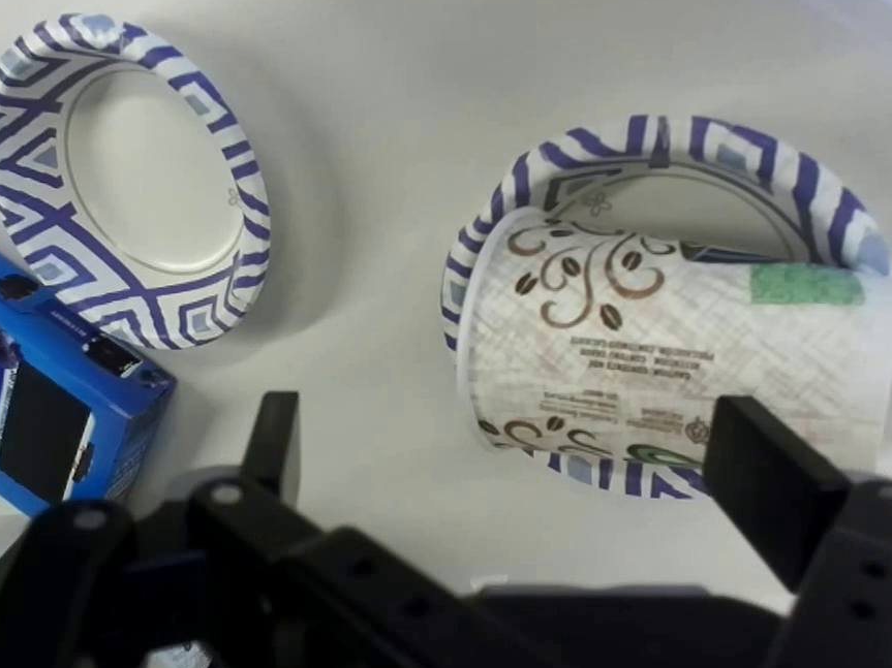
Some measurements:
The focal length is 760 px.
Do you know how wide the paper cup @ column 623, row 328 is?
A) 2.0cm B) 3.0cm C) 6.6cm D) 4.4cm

C

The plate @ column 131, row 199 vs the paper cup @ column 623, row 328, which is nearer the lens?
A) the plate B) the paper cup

B

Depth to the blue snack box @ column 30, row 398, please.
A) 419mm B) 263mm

A

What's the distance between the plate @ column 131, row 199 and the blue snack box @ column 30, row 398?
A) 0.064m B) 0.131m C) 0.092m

B

